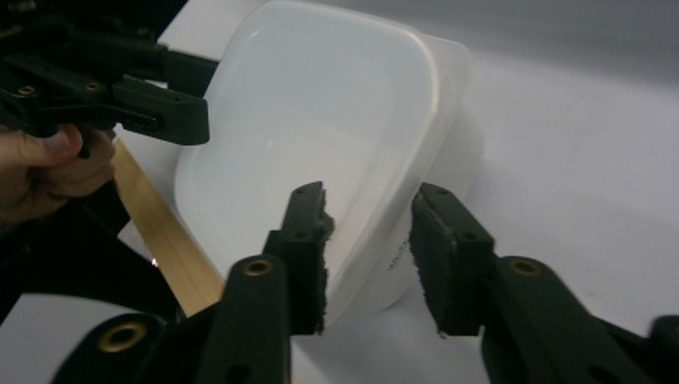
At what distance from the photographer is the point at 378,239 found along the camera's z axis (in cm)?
10.0

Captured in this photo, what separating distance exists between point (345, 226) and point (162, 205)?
0.238 meters

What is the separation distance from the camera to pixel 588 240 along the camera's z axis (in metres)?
0.137

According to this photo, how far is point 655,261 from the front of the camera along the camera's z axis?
0.410 ft

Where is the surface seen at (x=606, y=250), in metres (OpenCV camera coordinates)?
(0.103, 0.023, 0.133)

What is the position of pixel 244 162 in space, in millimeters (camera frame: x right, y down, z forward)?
(-44, -14, 163)

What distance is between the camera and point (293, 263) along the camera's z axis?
0.072 meters

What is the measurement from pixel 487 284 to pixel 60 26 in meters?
0.238

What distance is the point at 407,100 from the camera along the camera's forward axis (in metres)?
0.099

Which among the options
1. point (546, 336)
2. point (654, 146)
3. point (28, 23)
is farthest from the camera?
point (28, 23)

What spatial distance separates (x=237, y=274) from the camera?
6.5 centimetres

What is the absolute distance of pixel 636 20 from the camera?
0.160 metres

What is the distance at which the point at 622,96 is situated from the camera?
0.151 meters

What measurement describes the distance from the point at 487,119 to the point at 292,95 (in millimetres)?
100

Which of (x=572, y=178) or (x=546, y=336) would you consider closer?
(x=546, y=336)

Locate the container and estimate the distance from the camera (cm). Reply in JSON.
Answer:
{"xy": [321, 152], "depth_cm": 12.5}

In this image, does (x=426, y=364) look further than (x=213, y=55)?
No
